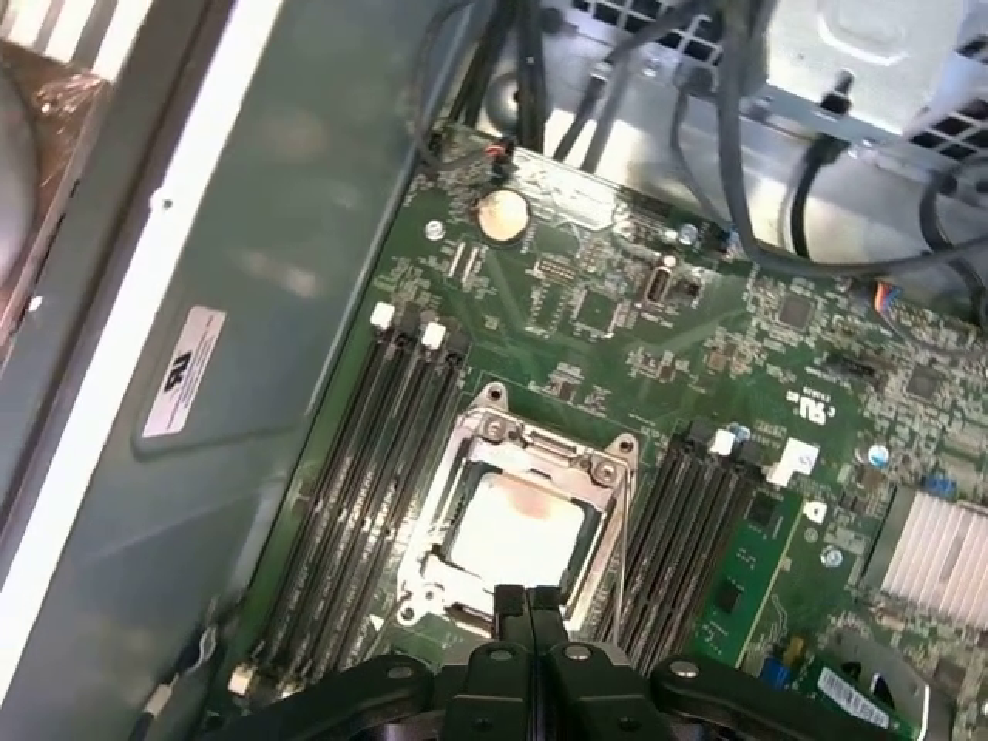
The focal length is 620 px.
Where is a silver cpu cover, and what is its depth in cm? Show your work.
Location: (527, 502)
Edges: (426, 494), (609, 564)
Apparent size = sqrt((609 - 426)**2 + (564 - 494)**2) = 196 px
Actual size ~ 7.7 cm
Distance = focal length * actual size / apparent size = 620 * 7.7 / 196 = 24.4 cm
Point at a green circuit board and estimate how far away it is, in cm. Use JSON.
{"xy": [780, 358], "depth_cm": 24.3}
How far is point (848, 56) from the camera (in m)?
0.162
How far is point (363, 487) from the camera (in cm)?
24.2
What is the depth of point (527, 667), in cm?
10.8
